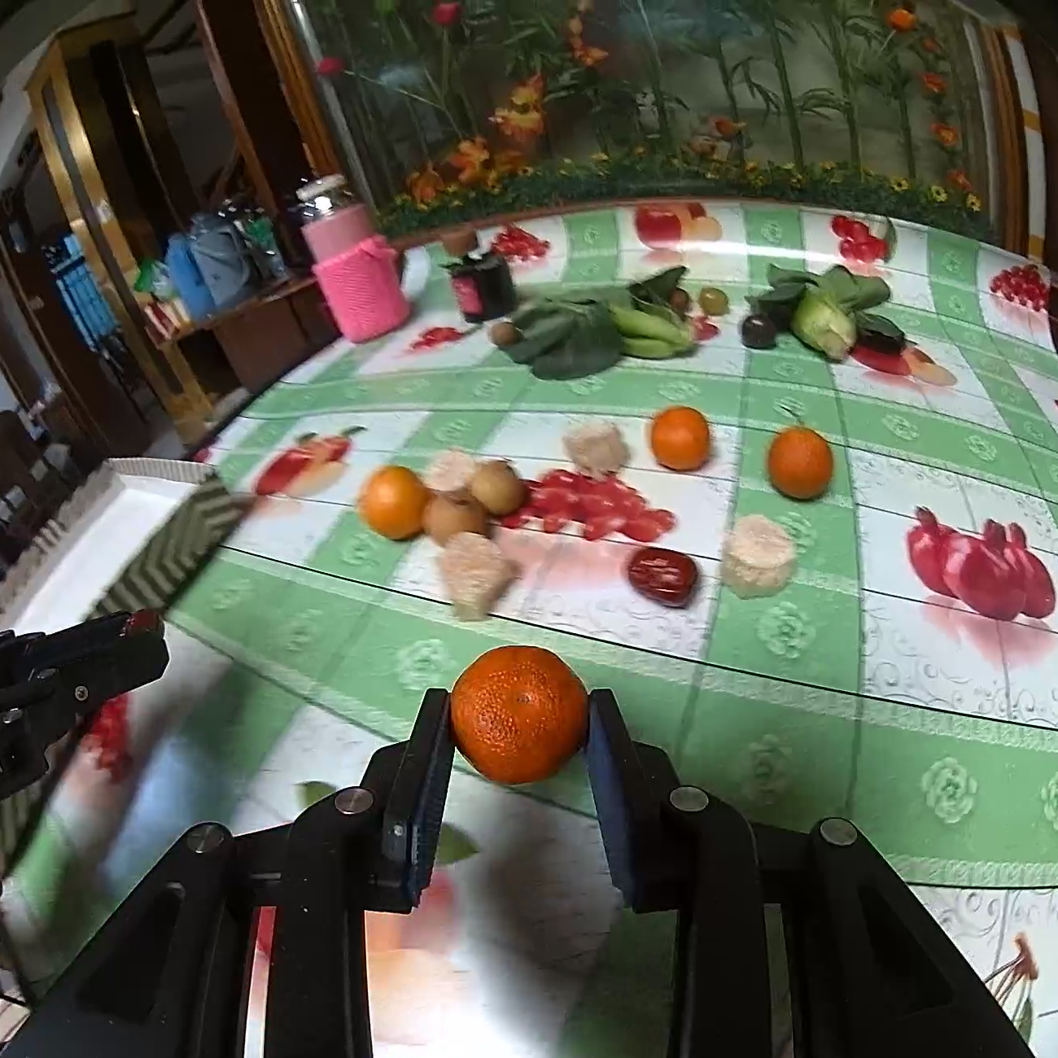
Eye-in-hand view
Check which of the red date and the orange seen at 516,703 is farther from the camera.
The more distant is the red date.
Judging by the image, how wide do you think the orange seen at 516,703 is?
Roughly 3 cm.
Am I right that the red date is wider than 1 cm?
Yes
